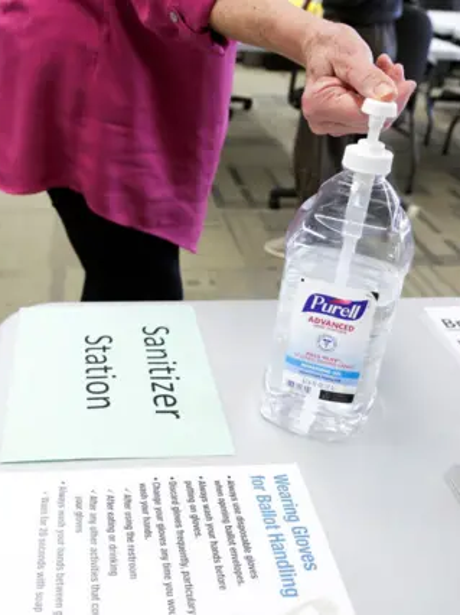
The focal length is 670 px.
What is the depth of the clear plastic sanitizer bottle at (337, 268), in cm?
62.6
